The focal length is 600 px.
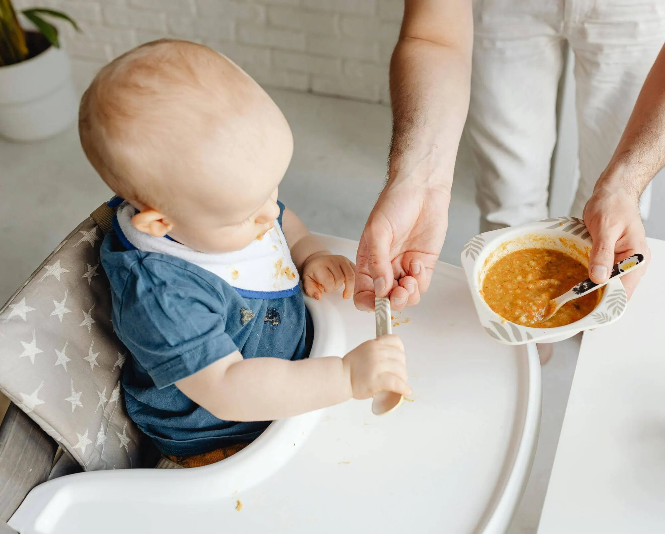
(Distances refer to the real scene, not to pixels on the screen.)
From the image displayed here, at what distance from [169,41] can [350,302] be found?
450mm

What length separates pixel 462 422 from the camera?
2.53ft

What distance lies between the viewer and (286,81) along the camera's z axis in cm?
249

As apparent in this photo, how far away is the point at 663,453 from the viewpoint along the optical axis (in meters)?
0.70

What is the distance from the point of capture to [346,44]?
7.48ft

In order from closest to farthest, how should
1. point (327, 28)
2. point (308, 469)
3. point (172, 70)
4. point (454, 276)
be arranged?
point (172, 70)
point (308, 469)
point (454, 276)
point (327, 28)

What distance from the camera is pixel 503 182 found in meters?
1.50

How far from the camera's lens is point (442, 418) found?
78 centimetres

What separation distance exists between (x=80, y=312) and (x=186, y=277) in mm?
153

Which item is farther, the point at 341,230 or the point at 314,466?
the point at 341,230

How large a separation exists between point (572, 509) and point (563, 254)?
381mm

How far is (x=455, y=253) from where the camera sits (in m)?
1.88

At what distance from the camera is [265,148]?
0.67m

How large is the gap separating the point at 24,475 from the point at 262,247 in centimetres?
41

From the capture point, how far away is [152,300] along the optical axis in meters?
0.71

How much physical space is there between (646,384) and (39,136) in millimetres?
2251

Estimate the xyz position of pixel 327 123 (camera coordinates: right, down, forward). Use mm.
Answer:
(-19, -565, 2383)

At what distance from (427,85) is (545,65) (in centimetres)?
35

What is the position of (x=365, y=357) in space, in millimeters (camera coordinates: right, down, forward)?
(39, 107, 718)

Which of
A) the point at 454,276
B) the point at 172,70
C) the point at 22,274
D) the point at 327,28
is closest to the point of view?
the point at 172,70

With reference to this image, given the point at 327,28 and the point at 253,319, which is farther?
the point at 327,28

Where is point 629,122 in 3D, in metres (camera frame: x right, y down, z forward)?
(0.53, -0.26, 1.07)

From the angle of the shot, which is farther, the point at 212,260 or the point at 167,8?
the point at 167,8
